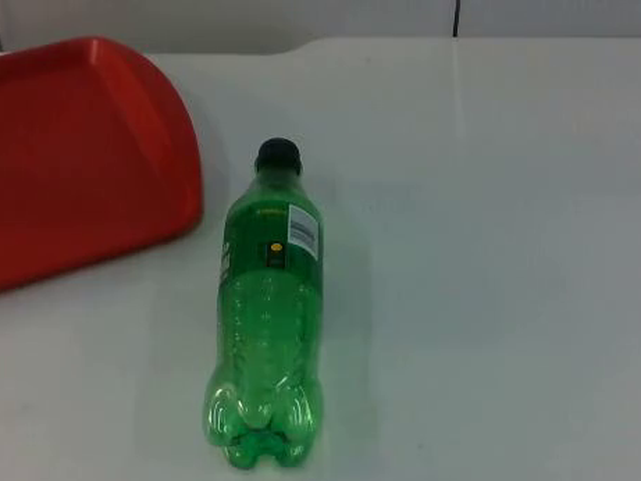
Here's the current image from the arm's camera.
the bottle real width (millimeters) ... 57
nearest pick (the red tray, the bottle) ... bottle
